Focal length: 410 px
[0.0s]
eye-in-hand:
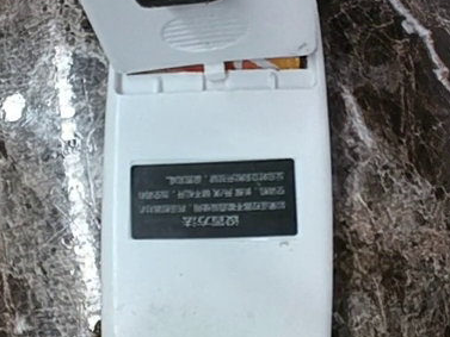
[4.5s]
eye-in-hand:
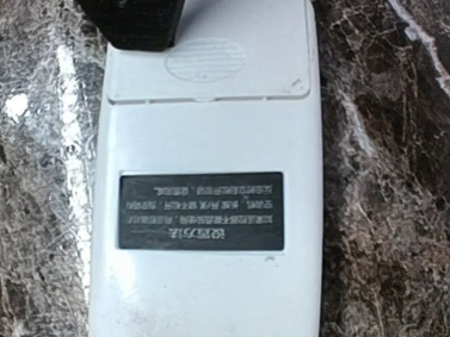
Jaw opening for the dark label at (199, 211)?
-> 1.7 centimeters
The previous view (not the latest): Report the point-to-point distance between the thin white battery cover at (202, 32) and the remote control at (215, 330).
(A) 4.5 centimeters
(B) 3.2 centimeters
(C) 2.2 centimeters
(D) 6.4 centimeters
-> D
